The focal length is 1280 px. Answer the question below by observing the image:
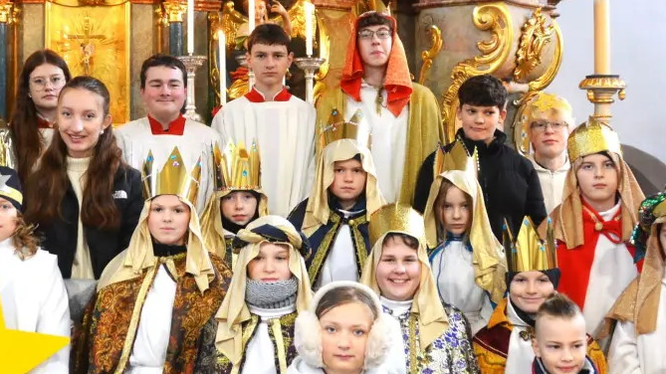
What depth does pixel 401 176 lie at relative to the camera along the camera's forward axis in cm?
619

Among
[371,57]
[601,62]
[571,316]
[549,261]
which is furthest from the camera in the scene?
[601,62]

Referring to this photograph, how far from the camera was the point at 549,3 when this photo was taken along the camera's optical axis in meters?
8.34

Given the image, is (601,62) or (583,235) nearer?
(583,235)

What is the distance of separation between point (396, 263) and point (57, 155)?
5.50 ft

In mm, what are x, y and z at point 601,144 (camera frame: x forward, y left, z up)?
(5171, -1067, 166)

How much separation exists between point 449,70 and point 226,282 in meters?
3.45

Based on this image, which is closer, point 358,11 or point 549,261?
point 549,261

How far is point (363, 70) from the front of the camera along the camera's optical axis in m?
6.19

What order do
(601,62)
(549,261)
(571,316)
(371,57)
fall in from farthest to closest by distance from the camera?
(601,62) → (371,57) → (549,261) → (571,316)

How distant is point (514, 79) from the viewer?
786 cm

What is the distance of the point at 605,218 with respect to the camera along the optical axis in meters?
5.10

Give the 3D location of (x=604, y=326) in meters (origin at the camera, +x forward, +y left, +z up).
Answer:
(4.84, -1.02, -0.53)

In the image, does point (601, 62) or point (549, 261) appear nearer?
point (549, 261)

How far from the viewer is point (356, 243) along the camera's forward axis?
16.4ft

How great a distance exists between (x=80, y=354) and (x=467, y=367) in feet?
5.05

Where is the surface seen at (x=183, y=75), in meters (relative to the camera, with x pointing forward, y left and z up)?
(6.00, 0.70, 0.52)

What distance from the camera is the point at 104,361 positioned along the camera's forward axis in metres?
4.65

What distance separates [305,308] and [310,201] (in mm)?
814

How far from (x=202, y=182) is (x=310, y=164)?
0.64 m

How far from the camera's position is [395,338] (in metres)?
3.86

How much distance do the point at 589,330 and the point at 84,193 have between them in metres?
2.08

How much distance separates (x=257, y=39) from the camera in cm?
624
